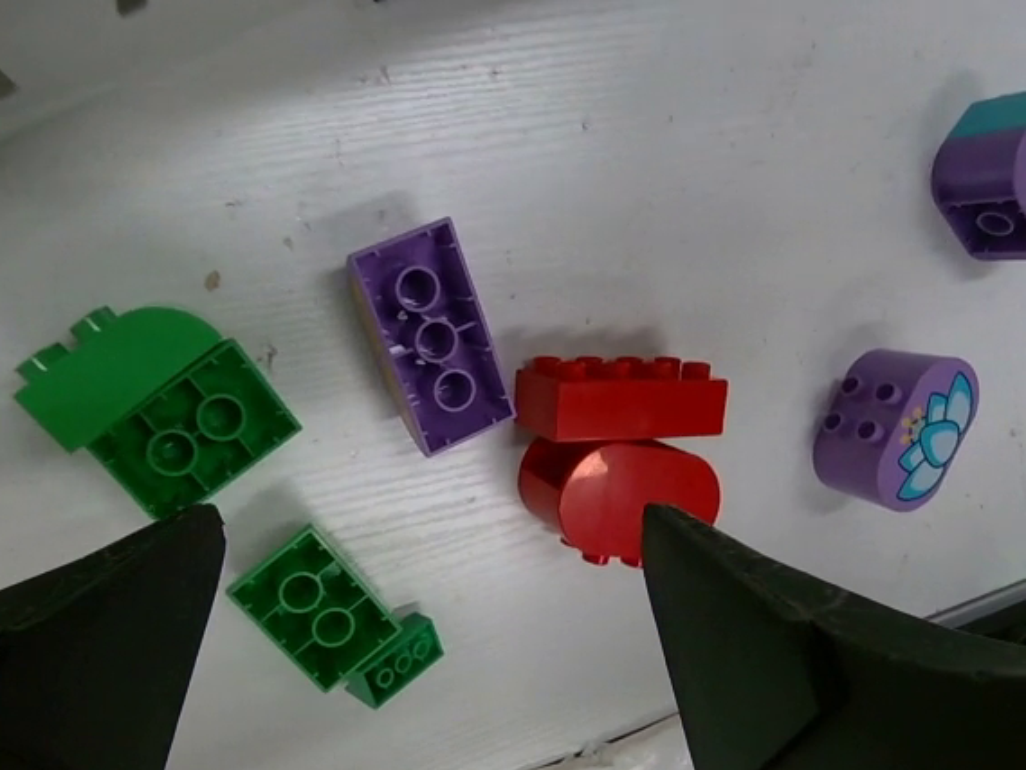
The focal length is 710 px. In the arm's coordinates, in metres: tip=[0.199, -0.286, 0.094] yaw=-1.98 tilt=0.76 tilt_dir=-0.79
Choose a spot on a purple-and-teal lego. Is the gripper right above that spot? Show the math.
Purple-and-teal lego: at (980, 166)
Where the gripper would land: (348, 445)
Error right in the picture ~ 0.241 m
Error up in the picture ~ 0.096 m
Picture right, in the arm's axes = (cos(yaw), sin(yaw)) = (cos(-1.98), sin(-1.98)) = (-0.398, -0.917)
Picture up, in the arm's axes = (-sin(yaw), cos(yaw)) = (0.917, -0.398)
Move = error right * picture right + error up * picture up = 0.241 * (-0.398, -0.917) + 0.096 * (0.917, -0.398) = (-0.008, -0.259) m
Target = tip + move = (0.199, -0.286) + (-0.008, -0.259) = (0.191, -0.545) m
Distance to move = sqrt((-0.008)**2 + (-0.259)**2) = 0.259 m
Lined up (within 0.02 m)? 0.259 >= 0.02, so no
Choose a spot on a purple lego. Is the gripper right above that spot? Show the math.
Purple lego: at (415, 293)
Where the gripper would land: (348, 445)
Error right in the picture ~ 0.017 m
Error up in the picture ~ 0.048 m
Picture right, in the arm's axes = (cos(yaw), sin(yaw)) = (cos(-1.98), sin(-1.98)) = (-0.398, -0.917)
Picture up, in the arm's axes = (-sin(yaw), cos(yaw)) = (0.917, -0.398)
Move = error right * picture right + error up * picture up = 0.017 * (-0.398, -0.917) + 0.048 * (0.917, -0.398) = (0.037, -0.035) m
Target = tip + move = (0.199, -0.286) + (0.037, -0.035) = (0.236, -0.321) m
Distance to move = sqrt(0.037**2 + (-0.035)**2) = 0.051 m
Lined up (within 0.02 m)? 0.051 >= 0.02, so no
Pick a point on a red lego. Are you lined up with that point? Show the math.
Red lego: at (586, 397)
Where the gripper would land: (348, 445)
Error right in the picture ~ 0.068 m
Error up in the picture ~ 0.016 m
Picture right, in the arm's axes = (cos(yaw), sin(yaw)) = (cos(-1.98), sin(-1.98)) = (-0.398, -0.917)
Picture up, in the arm's axes = (-sin(yaw), cos(yaw)) = (0.917, -0.398)
Move = error right * picture right + error up * picture up = 0.068 * (-0.398, -0.917) + 0.016 * (0.917, -0.398) = (-0.012, -0.069) m
Target = tip + move = (0.199, -0.286) + (-0.012, -0.069) = (0.187, -0.355) m
Distance to move = sqrt((-0.012)**2 + (-0.069)**2) = 0.070 m
Lined up (within 0.02 m)? 0.070 >= 0.02, so no
